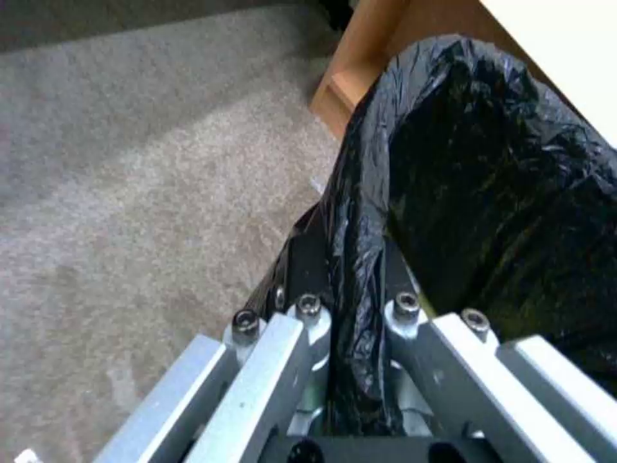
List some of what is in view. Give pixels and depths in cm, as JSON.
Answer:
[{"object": "black liner", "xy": [489, 174], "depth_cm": 19.8}]

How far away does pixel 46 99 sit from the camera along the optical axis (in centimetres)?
35.7

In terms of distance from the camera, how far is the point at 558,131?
17.4cm

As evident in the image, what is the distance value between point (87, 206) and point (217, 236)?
139mm

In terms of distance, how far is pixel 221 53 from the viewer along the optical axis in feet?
1.830

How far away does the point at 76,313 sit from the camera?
282 millimetres

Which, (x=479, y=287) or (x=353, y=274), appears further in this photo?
(x=479, y=287)

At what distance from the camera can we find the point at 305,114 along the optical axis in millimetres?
604

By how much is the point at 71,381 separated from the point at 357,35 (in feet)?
1.763

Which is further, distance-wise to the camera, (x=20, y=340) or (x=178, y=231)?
(x=178, y=231)

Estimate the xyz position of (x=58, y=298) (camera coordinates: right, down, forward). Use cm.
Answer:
(-22.6, 4.7, 28.0)

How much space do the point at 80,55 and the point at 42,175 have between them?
0.158m

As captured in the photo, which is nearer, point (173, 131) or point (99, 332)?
point (99, 332)

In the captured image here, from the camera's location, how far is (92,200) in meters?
0.333

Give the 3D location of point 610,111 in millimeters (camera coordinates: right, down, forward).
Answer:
(393, -115, 400)

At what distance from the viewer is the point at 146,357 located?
296 mm

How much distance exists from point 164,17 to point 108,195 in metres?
0.299

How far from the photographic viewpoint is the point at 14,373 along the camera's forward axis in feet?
0.803
